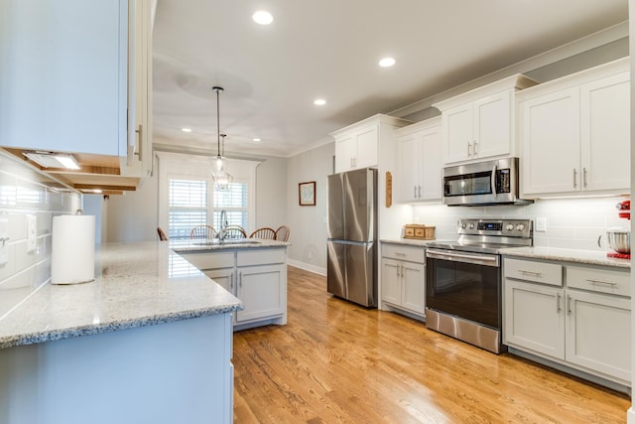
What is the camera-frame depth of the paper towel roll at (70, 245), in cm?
123.9
